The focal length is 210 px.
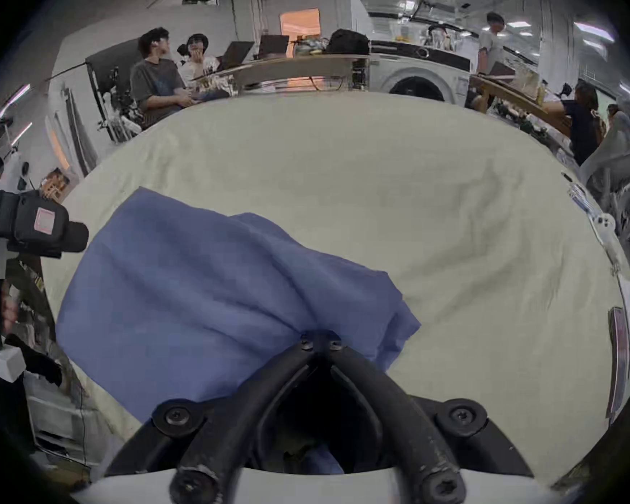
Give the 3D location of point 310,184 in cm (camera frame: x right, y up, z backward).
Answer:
(-0.5, 7.4, -21.7)

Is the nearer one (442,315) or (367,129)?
(442,315)

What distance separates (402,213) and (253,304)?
0.163 metres

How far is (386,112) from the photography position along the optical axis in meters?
0.397

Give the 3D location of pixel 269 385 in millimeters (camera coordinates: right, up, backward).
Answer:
(-23, -68, -90)

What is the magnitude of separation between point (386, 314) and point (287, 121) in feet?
1.341

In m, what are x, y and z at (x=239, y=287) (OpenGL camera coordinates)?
(-0.070, -0.033, -0.181)

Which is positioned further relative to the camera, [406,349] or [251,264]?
[251,264]

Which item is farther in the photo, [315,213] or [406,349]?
[315,213]

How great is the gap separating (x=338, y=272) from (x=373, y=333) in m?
0.059

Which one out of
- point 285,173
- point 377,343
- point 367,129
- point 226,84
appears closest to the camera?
point 377,343

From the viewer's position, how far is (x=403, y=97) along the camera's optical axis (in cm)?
56.7

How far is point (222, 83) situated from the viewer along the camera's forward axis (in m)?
1.071

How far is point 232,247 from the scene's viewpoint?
0.188m

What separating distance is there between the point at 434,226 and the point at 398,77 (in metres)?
1.187

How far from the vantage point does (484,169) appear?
22.8 cm

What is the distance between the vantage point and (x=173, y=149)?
0.358 metres

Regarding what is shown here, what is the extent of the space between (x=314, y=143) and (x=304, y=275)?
0.220 meters

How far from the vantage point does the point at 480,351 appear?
4.12 inches

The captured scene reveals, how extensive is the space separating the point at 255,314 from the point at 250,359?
0.042 metres

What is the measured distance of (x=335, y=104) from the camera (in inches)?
18.35

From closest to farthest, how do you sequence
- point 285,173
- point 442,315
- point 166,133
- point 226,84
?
point 442,315 < point 285,173 < point 166,133 < point 226,84

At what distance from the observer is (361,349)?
0.148 metres
